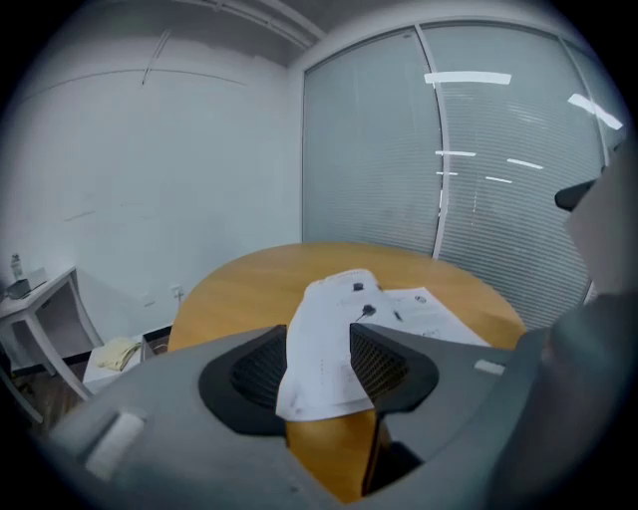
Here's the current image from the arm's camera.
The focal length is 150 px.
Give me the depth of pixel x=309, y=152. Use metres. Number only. 1.169
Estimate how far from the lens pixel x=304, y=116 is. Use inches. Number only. 43.7
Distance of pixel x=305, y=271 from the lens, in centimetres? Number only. 48.4
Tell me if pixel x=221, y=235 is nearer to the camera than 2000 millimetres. yes
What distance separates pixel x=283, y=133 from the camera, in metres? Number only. 1.156
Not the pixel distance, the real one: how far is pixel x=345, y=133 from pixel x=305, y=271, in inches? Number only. 41.4
